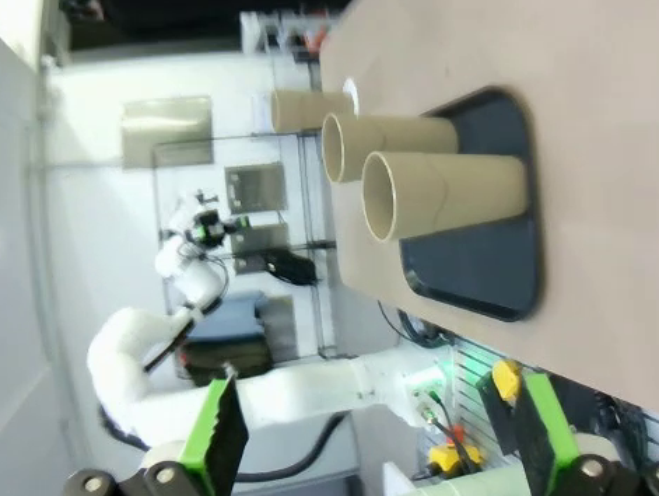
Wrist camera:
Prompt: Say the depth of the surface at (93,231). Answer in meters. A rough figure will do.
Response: 4.01 m

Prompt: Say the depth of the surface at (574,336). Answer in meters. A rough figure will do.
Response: 0.45 m

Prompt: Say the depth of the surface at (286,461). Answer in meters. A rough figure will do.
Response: 4.36 m

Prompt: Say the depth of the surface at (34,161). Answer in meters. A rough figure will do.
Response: 3.69 m

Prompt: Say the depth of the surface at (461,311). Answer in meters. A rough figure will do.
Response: 0.66 m

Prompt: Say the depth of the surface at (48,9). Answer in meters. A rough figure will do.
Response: 3.77 m

